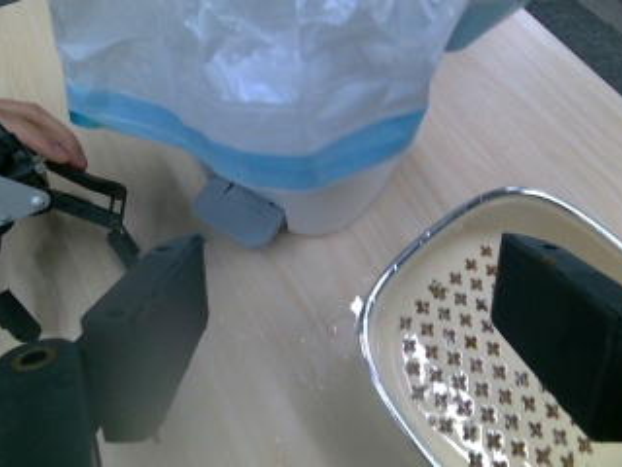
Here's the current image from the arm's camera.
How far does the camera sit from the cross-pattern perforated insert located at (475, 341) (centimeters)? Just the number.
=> 21.4
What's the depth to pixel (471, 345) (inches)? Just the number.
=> 8.4
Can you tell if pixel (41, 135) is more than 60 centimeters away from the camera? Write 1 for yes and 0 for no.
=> 0
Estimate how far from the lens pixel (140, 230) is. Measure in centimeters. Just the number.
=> 35.2
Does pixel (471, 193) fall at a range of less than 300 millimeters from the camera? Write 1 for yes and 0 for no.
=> 0
